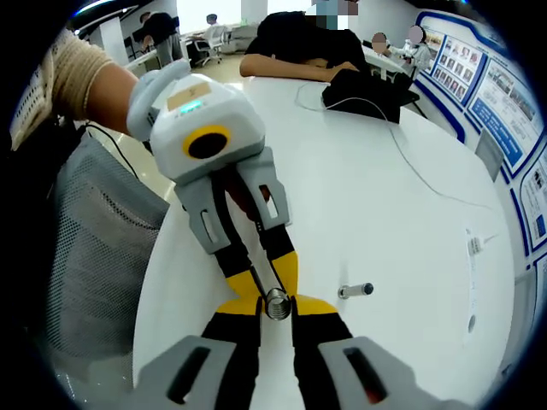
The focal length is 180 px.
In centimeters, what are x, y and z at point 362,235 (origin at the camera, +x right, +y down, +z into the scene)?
(11.6, 3.3, 22.3)

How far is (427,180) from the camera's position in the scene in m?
0.284

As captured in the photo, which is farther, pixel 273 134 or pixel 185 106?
pixel 273 134

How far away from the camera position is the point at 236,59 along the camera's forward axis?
2.729 m

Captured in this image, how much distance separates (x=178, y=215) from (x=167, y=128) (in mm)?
182

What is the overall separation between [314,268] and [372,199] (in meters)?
0.144

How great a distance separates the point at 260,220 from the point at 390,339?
22.7cm

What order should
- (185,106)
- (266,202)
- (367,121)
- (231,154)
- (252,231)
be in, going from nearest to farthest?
(185,106), (231,154), (266,202), (252,231), (367,121)

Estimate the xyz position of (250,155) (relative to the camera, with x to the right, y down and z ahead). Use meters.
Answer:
(-0.020, -0.042, 0.131)

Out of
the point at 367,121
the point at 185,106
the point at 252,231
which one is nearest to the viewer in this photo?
the point at 185,106

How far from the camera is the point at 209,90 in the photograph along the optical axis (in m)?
0.074

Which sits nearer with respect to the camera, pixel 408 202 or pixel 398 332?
pixel 398 332

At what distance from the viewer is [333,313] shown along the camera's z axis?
0.245 feet

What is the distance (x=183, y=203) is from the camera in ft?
0.425

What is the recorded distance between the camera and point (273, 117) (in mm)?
337

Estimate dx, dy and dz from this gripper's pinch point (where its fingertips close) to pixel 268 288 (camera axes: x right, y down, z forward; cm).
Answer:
(-1.3, 2.5, 6.3)

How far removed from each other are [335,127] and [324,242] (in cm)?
24.8

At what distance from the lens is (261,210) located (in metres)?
0.134

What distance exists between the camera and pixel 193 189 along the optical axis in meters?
0.130

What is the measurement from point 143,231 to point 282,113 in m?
0.353

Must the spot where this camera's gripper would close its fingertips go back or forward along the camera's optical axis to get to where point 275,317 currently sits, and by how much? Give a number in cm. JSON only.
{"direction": "back", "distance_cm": 2.1}

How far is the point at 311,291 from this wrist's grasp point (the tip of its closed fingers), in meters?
0.078

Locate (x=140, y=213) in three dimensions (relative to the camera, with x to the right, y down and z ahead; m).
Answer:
(-0.193, 0.005, 0.202)

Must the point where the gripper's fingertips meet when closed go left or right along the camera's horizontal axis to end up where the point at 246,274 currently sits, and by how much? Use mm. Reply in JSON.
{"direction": "left", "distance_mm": 27}

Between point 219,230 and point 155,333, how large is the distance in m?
0.176

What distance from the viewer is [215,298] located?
179 mm
